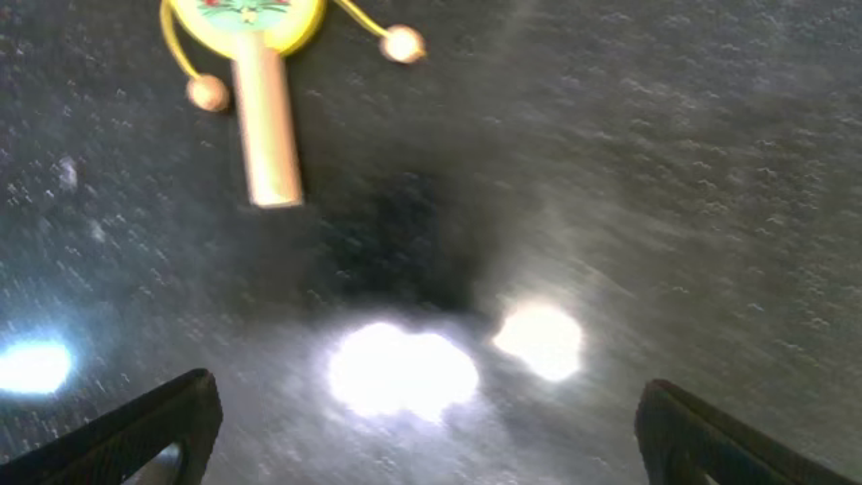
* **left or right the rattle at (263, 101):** Left
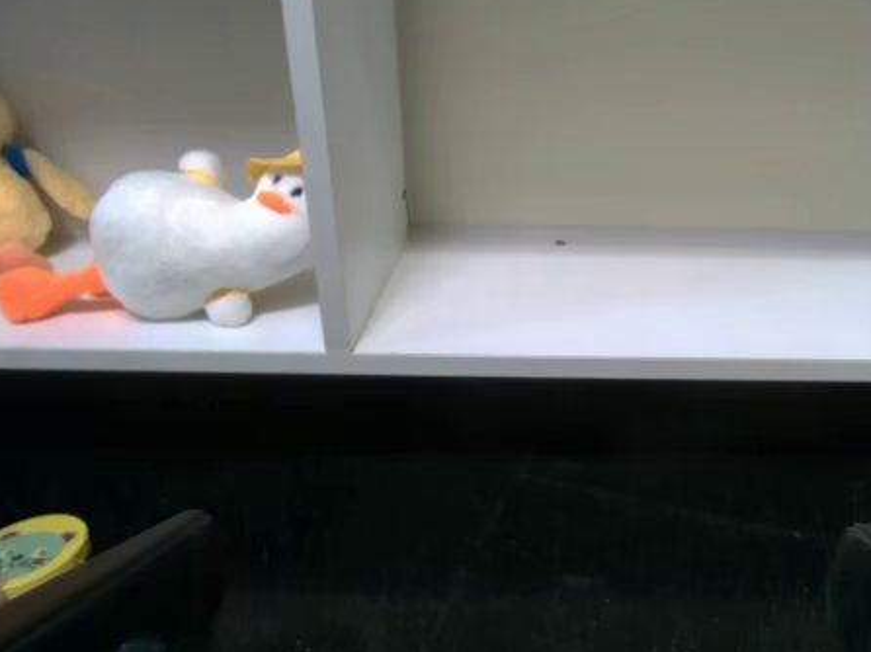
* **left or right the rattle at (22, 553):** Left
